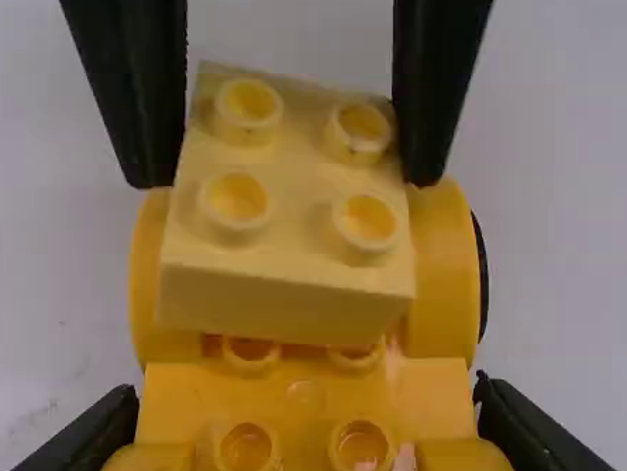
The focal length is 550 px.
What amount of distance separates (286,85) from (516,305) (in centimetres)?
6.9

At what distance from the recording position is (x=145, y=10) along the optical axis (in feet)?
0.220

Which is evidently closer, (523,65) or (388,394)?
(388,394)

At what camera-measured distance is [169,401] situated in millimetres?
83

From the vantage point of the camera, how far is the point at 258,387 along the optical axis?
0.084m

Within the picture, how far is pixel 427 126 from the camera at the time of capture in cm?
7.1

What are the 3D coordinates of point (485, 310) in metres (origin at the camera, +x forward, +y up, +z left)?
(0.099, -0.013, -0.031)

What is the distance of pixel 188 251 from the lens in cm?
6.7

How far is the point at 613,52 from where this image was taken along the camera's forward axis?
0.158 metres

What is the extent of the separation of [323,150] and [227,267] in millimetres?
22

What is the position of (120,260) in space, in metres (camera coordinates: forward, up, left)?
(0.123, -0.005, 0.043)

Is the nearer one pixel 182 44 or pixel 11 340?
pixel 182 44

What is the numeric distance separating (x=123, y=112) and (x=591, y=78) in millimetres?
135

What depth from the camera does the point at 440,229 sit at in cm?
8.7

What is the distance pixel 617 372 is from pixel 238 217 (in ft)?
0.275

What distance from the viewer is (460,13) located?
0.208 feet

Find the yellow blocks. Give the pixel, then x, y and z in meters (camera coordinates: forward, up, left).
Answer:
(303, 392), at (0.084, -0.024, 0.002)
